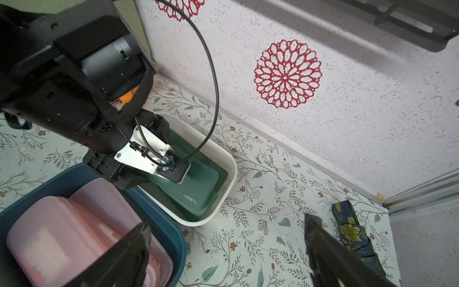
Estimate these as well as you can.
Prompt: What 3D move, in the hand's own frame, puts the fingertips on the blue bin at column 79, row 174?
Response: Left by 10.6 inches, down by 3.6 inches, forward by 6.6 inches

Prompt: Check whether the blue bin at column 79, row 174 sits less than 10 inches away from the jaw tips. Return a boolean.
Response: False

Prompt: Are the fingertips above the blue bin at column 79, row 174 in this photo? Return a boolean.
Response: False

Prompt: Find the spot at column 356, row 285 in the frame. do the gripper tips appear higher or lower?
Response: Higher

